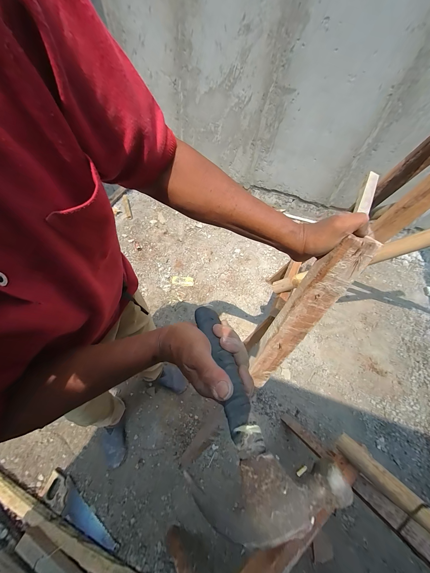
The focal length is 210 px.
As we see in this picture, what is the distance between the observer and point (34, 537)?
2.674 feet

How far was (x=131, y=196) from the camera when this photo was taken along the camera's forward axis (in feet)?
7.265

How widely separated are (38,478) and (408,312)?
2465 mm

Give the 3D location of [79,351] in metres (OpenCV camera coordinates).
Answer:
(-0.189, 0.090, 0.292)

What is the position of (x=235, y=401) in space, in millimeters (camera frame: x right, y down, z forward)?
(22, 119, 217)

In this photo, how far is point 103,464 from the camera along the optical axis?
96.8 centimetres

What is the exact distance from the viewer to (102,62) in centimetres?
18.5

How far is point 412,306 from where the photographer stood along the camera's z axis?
1661mm

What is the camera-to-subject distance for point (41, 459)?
0.983m

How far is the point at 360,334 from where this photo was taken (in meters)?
1.446

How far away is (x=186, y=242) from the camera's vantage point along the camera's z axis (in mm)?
1858

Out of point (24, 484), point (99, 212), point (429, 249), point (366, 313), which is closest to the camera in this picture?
point (99, 212)

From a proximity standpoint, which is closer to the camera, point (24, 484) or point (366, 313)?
point (24, 484)

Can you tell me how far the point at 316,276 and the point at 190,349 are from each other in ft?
0.736

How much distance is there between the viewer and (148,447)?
3.317 feet

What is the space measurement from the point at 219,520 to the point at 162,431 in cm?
41.2

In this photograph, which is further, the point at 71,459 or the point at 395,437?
the point at 395,437

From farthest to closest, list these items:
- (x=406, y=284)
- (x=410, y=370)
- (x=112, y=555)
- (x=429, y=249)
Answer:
(x=429, y=249) → (x=406, y=284) → (x=410, y=370) → (x=112, y=555)

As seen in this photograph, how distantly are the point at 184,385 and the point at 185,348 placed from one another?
0.979 m

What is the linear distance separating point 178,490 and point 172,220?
190.3cm

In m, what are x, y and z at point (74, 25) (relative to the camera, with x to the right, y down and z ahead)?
(-0.112, -0.207, 0.167)

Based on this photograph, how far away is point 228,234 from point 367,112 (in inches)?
50.29
